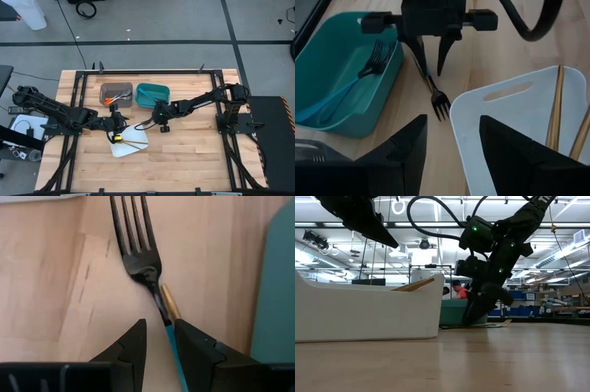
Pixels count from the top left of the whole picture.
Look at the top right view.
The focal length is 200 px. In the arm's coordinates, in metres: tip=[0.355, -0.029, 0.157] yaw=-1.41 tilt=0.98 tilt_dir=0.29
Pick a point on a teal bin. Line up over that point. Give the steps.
Teal bin: at (334, 72)
Going straight down, the gripper lands at: (474, 183)
Offset right in the image ≈ -0.241 m
Offset up in the image ≈ 0.201 m
Image right, in the arm's axes = (cos(yaw), sin(yaw)) = (cos(-1.41), sin(-1.41)) = (0.160, -0.987)
Image up, in the arm's axes = (-sin(yaw), cos(yaw)) = (0.987, 0.160)
Move = offset right × image right + offset up × image up = -0.241 × (0.160, -0.987) + 0.201 × (0.987, 0.160) = (0.160, 0.270) m
Goal = tip + move = (0.355, -0.029) + (0.160, 0.270) = (0.515, 0.241) m
Length of the move = √(0.160² + 0.270²) = 0.314 m
Lined up before the move (within 0.02 m)? 0.314 ≥ 0.02, so no
